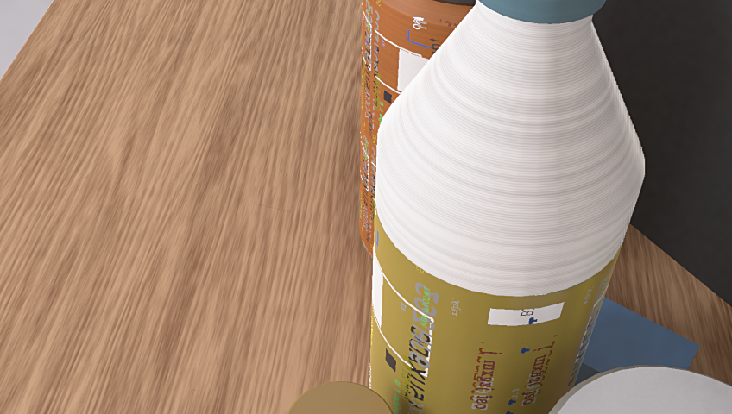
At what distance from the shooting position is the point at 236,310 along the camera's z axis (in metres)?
0.35

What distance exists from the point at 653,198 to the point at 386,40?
0.16 meters

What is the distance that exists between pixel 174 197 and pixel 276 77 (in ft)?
0.34

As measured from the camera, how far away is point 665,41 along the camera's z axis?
0.33 meters

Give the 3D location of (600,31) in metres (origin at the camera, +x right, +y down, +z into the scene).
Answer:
(0.099, -0.074, 0.355)

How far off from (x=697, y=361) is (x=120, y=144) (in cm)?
28.5

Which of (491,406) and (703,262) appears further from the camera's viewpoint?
(703,262)

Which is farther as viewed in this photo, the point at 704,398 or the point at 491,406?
the point at 491,406

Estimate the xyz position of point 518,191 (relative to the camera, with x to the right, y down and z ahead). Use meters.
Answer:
(0.034, -0.003, 0.190)

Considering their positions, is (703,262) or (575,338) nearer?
(575,338)

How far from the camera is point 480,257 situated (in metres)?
0.20

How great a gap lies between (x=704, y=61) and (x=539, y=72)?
0.534ft

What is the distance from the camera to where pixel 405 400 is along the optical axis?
25.9 centimetres

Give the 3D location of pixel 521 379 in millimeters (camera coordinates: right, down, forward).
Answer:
(43, 48, 234)

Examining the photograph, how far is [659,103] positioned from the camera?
343 millimetres

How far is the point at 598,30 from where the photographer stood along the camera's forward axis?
0.36 m

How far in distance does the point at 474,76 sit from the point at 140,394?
199mm

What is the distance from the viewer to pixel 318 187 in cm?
40.2

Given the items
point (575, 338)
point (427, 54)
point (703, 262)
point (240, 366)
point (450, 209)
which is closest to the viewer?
point (450, 209)

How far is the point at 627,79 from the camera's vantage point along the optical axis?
0.35m

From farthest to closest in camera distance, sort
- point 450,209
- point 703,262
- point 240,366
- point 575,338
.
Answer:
point 703,262 > point 240,366 > point 575,338 > point 450,209

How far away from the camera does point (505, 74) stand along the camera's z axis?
0.18m

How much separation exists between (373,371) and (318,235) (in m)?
0.11
